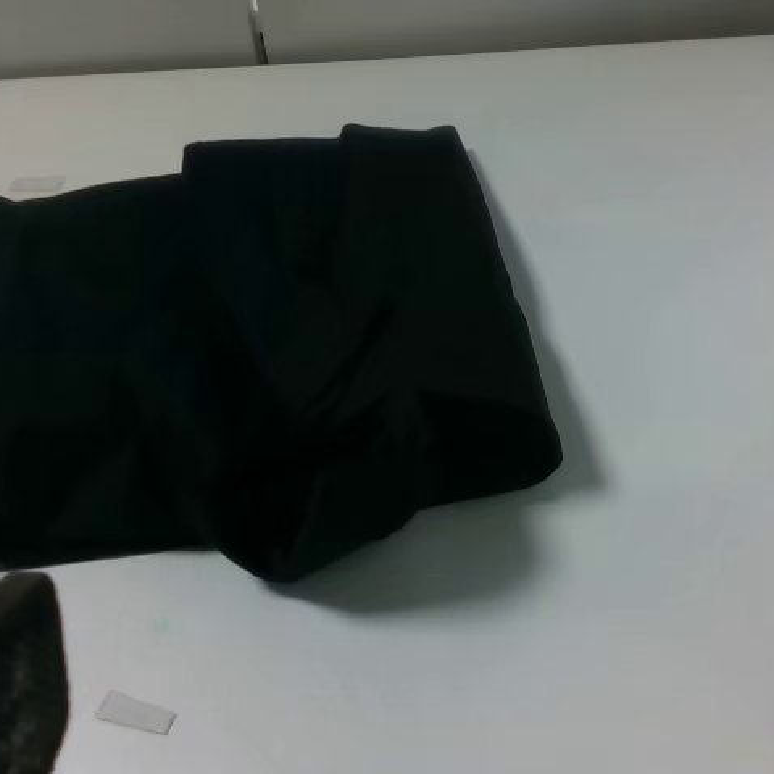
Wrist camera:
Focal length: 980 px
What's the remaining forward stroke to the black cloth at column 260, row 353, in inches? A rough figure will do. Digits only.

13

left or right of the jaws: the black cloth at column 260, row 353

left

